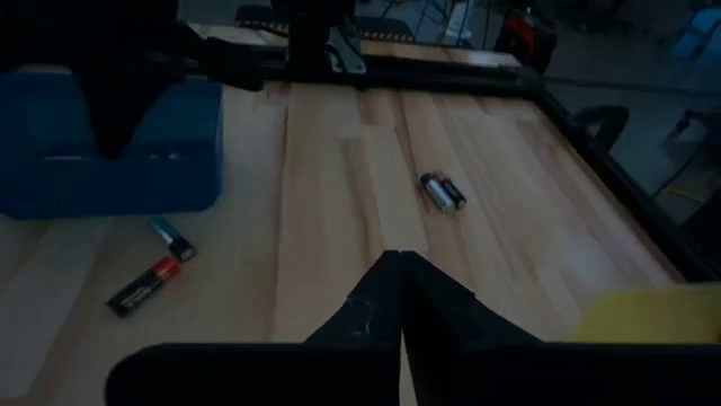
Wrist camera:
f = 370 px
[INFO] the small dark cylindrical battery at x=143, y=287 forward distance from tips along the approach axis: 12.5 cm.
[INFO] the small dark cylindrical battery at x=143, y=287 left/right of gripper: Left.
